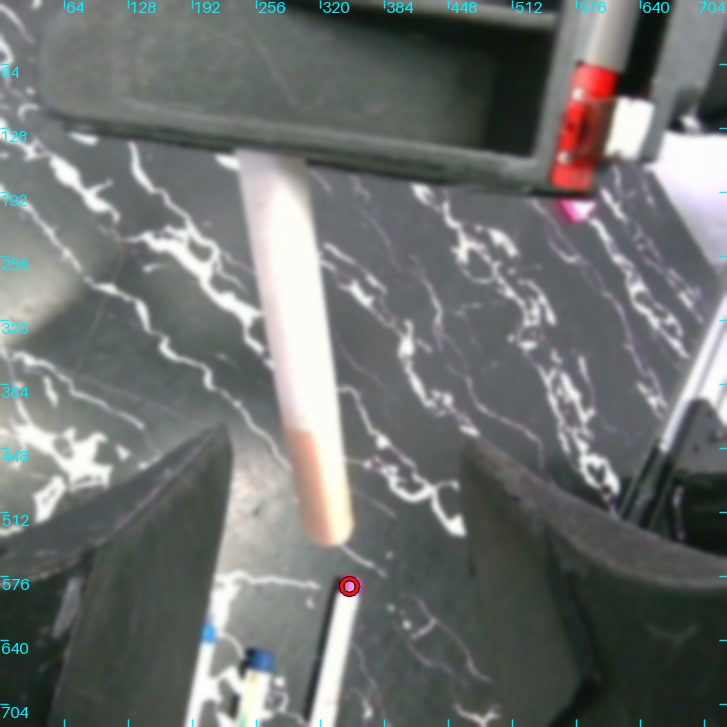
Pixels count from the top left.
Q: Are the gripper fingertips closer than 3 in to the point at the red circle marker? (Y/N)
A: N
